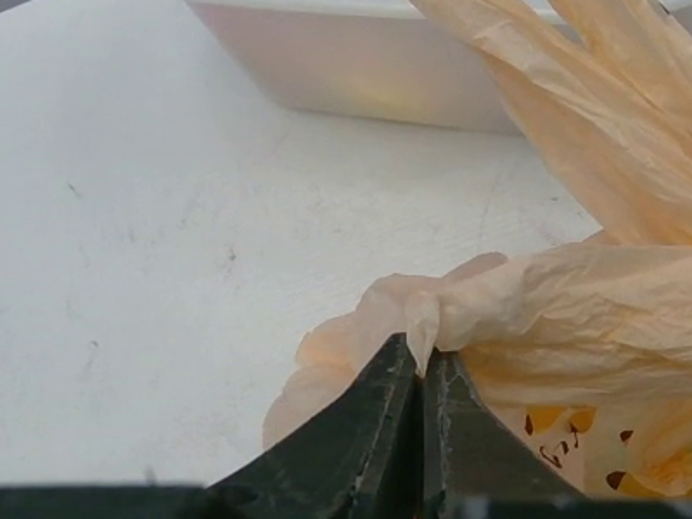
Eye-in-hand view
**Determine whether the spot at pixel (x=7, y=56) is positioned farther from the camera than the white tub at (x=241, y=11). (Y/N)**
Y

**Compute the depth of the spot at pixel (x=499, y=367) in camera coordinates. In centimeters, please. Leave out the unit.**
14.6

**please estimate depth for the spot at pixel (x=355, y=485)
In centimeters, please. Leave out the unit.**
7.8

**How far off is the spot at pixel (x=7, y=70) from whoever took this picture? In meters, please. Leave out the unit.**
0.592

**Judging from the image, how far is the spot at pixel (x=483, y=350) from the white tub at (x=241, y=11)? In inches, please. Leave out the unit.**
10.9

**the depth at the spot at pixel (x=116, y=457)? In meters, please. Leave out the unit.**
0.435

